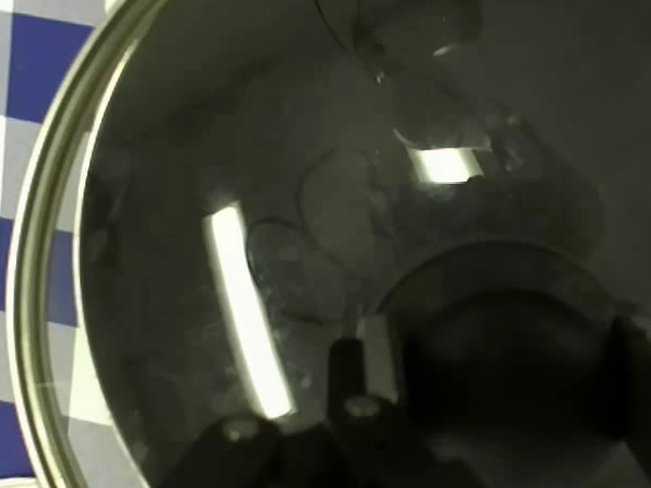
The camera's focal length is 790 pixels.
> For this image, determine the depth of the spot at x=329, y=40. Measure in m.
0.202m.
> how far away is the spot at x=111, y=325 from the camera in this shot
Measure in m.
0.218m.
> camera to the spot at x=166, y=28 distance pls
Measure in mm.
206mm.
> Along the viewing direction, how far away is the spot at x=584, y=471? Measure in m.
0.151m.
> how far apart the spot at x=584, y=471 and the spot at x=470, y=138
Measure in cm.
8.8cm.
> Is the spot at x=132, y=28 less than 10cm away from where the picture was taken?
No.
